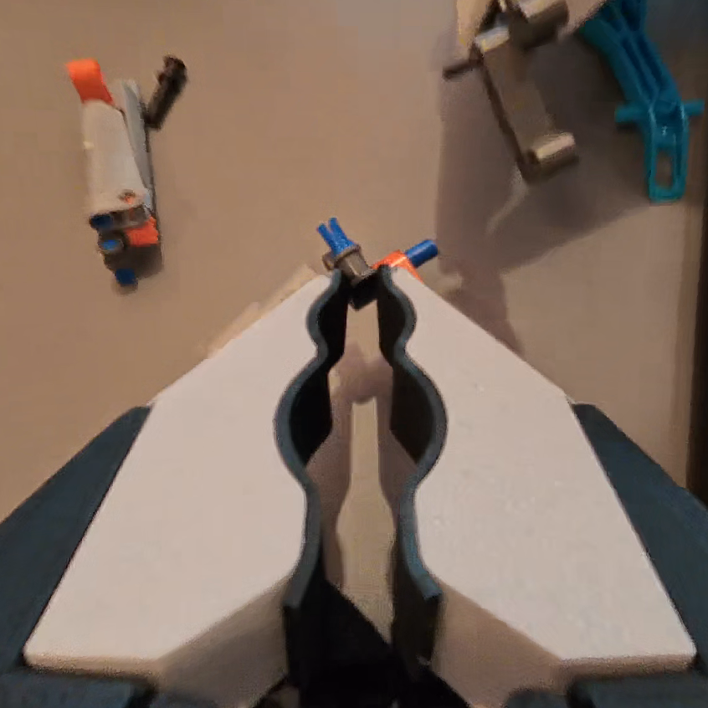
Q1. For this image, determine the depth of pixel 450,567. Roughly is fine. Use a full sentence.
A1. The z-distance from the camera to pixel 450,567 is 7 cm.

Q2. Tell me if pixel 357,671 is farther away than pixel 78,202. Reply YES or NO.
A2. NO

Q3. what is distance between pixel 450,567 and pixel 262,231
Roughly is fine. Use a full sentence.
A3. Pixel 262,231 lies at a distance from pixel 450,567 of about 15 cm.

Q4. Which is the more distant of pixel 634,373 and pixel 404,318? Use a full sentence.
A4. In terms of distance to the camera, between pixel 634,373 and pixel 404,318 the larger belongs to pixel 634,373.

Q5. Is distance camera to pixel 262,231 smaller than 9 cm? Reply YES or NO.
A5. NO

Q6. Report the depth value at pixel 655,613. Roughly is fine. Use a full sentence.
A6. The camera is separated from pixel 655,613 by 7 cm.

